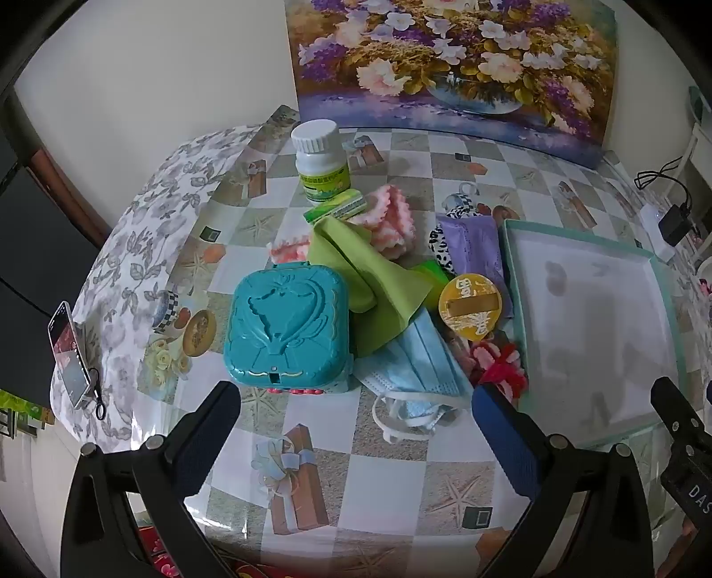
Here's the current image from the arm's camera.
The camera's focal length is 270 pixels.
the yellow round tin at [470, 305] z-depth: 195 millimetres
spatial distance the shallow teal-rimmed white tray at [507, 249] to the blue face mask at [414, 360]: 150 millimetres
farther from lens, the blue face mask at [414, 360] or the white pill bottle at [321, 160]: The white pill bottle
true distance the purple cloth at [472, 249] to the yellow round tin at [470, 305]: 54 millimetres
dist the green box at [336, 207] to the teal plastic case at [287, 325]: 158 millimetres
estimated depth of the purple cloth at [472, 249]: 217 millimetres
